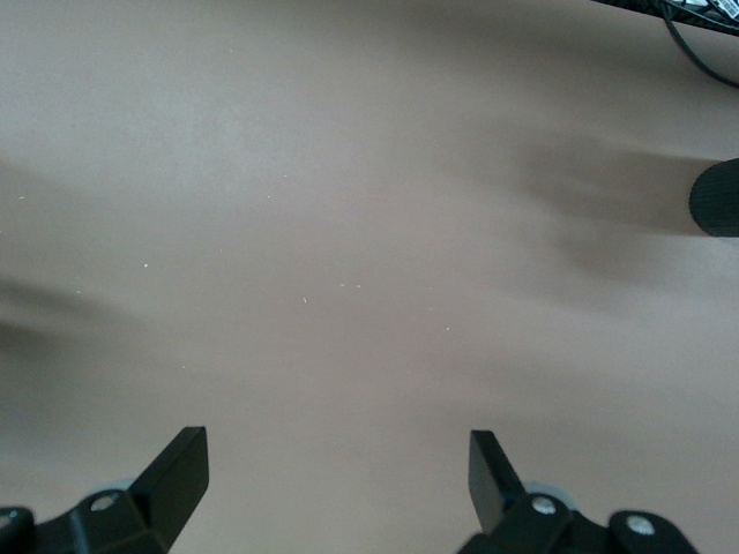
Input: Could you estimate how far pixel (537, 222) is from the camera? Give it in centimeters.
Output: Around 57.9 centimeters.
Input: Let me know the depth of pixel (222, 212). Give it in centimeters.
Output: Pixel (222, 212) sits about 59.3 centimeters away.
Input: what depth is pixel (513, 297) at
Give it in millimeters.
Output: Estimated at 591 millimeters.
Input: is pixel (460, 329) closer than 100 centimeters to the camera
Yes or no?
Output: yes
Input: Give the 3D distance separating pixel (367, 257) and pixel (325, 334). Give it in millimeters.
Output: Best guess: 118 millimeters.
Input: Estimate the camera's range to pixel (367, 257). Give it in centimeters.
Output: Estimated at 59.2 centimeters.
